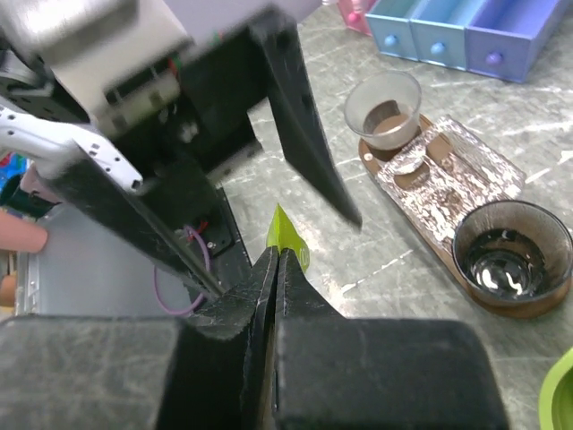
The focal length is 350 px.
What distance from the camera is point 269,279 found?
0.11 meters

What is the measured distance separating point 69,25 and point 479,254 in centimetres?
34.9

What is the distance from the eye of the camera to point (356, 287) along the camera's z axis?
454 millimetres

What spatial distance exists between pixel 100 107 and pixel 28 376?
150 mm

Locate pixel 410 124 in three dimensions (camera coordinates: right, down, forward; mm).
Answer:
(122, -91, 364)

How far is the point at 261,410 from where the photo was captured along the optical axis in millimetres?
73

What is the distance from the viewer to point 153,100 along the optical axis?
165mm

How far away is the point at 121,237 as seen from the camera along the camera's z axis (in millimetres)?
166

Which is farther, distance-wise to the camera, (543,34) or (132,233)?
(543,34)

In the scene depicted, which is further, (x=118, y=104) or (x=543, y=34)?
(x=543, y=34)

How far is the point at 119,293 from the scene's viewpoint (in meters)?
0.65

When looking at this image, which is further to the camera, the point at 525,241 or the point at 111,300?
the point at 111,300

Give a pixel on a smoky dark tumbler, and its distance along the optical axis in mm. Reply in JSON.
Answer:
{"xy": [512, 253], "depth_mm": 334}

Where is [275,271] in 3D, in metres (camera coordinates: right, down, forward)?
(-0.006, 0.019, 0.114)

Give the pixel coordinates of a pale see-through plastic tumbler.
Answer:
(383, 107)

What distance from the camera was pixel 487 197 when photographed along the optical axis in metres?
0.32

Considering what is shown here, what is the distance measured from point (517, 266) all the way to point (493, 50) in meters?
0.27

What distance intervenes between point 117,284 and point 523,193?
0.67 metres

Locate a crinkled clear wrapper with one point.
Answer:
(439, 179)

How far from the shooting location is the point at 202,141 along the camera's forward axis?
20.2cm

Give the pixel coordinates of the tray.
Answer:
[434, 244]
